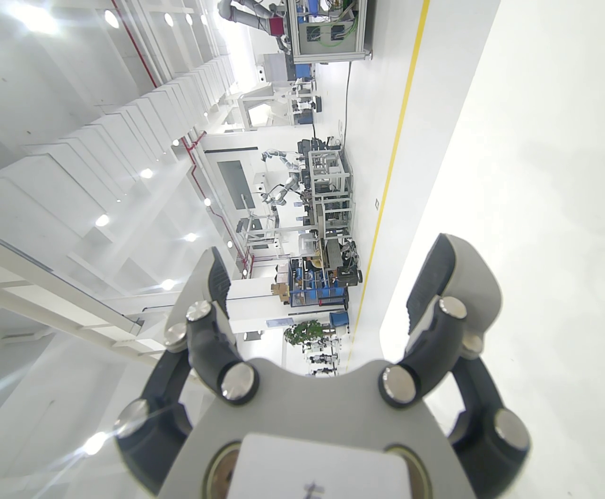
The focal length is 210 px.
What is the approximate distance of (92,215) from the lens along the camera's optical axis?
2760 mm

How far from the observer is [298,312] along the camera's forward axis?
5.696 metres

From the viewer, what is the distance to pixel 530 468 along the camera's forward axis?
232 millimetres

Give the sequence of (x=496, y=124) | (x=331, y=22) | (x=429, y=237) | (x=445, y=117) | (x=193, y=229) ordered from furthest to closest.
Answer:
(x=193, y=229)
(x=331, y=22)
(x=445, y=117)
(x=429, y=237)
(x=496, y=124)

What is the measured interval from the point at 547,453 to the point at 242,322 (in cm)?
632.4

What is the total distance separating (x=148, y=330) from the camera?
16.109 feet

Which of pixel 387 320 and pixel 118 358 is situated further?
pixel 118 358

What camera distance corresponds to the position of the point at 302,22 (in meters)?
2.342

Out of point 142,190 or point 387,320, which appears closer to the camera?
point 387,320

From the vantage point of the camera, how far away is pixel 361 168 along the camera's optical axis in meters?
3.411

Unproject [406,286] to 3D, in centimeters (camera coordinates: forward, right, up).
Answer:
(53.9, 22.1, -13.7)

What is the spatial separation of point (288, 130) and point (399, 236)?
4543 millimetres

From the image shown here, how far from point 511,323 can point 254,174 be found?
6.341 m

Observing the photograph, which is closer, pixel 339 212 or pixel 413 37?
pixel 413 37

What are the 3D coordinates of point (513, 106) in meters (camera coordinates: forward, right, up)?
(0.223, 0.204, 0.135)

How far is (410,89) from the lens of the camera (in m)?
1.780

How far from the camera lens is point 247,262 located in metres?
6.825

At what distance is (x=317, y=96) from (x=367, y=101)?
9.822 ft

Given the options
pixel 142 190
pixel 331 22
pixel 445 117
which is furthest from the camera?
pixel 142 190

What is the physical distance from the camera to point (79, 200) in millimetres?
2601

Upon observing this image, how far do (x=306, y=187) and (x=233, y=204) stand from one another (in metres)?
3.430

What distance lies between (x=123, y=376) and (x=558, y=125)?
6.951 m

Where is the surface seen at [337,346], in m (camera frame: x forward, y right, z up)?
(6.291, 0.508, -3.390)
